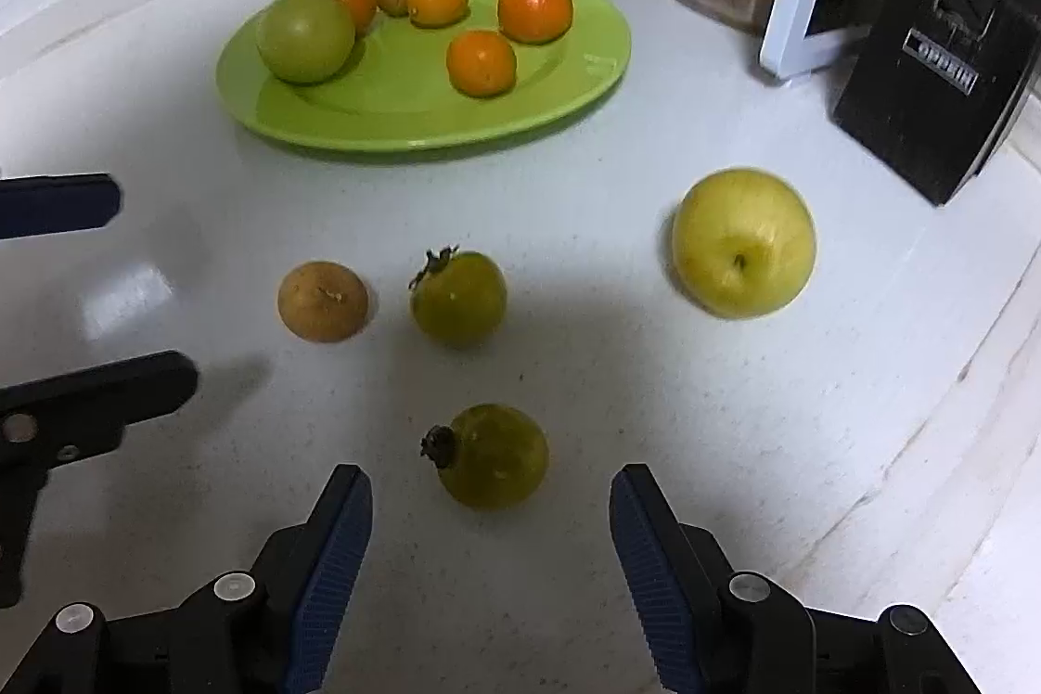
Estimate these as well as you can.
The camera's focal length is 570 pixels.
Comparing the small brown fruit at column 320, row 298 and the green apple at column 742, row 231, the physically smaller object is the small brown fruit.
For the plate at column 391, row 96 to get to the green apple, it must be dragged across the image to the right.
For the small brown fruit at column 320, row 298 to get to the green apple, it must be dragged across the image to the right.
from the camera's view, the green apple is, relative to the orange at column 480, row 58, on the right.
toward the orange at column 480, row 58, the camera-relative depth direction for the green apple: farther
